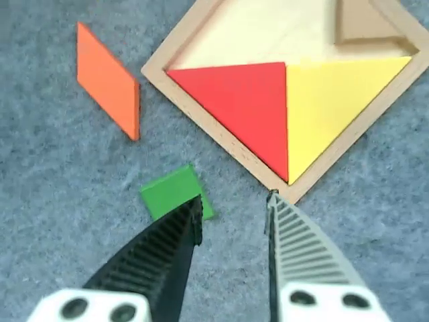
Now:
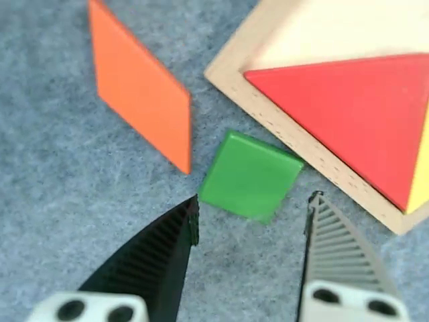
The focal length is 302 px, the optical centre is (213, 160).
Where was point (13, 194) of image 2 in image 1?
[10, 162]
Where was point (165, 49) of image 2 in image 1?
[124, 55]
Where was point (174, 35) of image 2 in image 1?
[130, 46]
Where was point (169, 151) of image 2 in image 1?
[121, 120]
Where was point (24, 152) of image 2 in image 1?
[24, 128]
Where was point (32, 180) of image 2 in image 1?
[25, 150]
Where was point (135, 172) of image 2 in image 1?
[100, 143]
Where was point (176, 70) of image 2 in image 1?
[131, 68]
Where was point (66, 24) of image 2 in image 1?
[64, 40]
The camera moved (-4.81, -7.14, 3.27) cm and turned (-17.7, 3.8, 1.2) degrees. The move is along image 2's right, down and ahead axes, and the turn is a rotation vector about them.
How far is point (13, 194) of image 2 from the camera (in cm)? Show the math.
Same point in image 1: (10, 162)
Lens distortion: small
With the camera's turn undone = (10, 162) rotated by (17.7, -3.8, -1.2) degrees = (-32, 68)
Parallax in y = 68 - 194 = -126 px
Pixels from centre = 68 - 160 = -92 px
Depth = (focal length * move down - pixels from centre * move ahead) / parallax = (302 * (-7.14) - (-92) * 3.27) / (-126) = (-2156.28 - (-300.84)) / (-126) = -1855.44 / (-126) = 14.7 cm
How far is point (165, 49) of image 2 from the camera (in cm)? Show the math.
Same point in image 1: (124, 55)
Lens distortion: small
With the camera's turn undone = (124, 55) rotated by (17.7, -3.8, -1.2) degrees = (79, -68)
Parallax in y = -68 - 49 = -117 px
Pixels from centre = -68 - 160 = -228 px
Depth = (focal length * move down - pixels from centre * move ahead) / parallax = (302 * (-7.14) - (-228) * 3.27) / (-117) = (-2156.28 - (-745.56)) / (-117) = -1410.72 / (-117) = 12.1 cm
